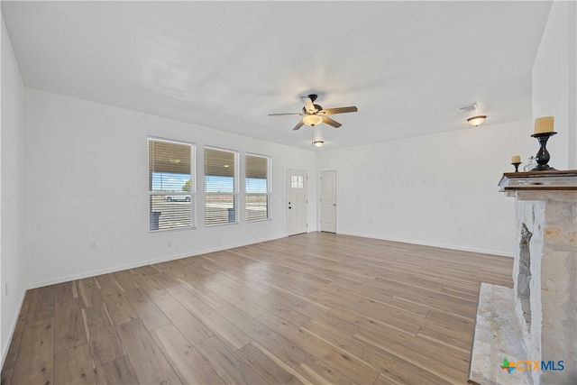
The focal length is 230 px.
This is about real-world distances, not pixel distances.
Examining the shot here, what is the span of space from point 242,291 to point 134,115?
3533 millimetres

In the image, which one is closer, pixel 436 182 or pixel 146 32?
pixel 146 32

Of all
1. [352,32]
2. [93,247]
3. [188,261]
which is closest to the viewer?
[352,32]

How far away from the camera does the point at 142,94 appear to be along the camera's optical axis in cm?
337

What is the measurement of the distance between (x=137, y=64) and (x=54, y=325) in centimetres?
283

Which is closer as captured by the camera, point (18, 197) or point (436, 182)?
point (18, 197)

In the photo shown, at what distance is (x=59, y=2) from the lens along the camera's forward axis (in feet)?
5.82

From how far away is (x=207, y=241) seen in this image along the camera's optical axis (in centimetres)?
510

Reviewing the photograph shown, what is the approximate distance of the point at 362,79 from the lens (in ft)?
9.62

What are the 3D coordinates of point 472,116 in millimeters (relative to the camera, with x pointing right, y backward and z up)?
(3389, -4293, 1392)

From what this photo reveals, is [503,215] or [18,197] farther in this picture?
[503,215]

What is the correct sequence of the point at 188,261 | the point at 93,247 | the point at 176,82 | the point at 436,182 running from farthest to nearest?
the point at 436,182 > the point at 188,261 > the point at 93,247 > the point at 176,82

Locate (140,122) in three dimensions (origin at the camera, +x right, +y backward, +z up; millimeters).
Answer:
(-2649, -4172, 1256)

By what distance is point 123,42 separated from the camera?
7.30ft

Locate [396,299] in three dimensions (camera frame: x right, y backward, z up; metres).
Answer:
(1.31, -2.84, -1.30)

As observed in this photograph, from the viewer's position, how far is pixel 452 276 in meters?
3.62

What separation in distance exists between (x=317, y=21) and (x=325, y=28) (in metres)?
0.11

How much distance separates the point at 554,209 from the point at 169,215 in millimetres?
5074

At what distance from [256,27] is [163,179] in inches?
136

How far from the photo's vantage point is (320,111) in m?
3.38

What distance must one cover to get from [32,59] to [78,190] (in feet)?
5.94

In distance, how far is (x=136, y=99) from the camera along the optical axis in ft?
11.7

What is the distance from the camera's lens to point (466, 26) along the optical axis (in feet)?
6.63
